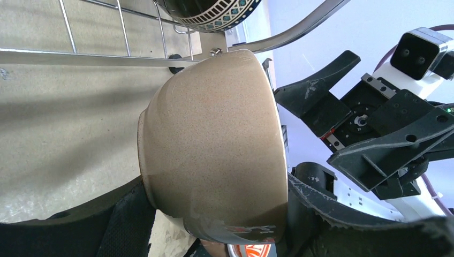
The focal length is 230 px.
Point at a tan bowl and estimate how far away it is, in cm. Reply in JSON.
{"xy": [213, 168], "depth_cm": 9.5}
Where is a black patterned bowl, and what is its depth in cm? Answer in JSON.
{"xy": [209, 16], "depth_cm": 16.7}
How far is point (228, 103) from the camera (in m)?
0.096
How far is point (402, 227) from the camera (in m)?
0.040
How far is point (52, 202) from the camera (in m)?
0.156
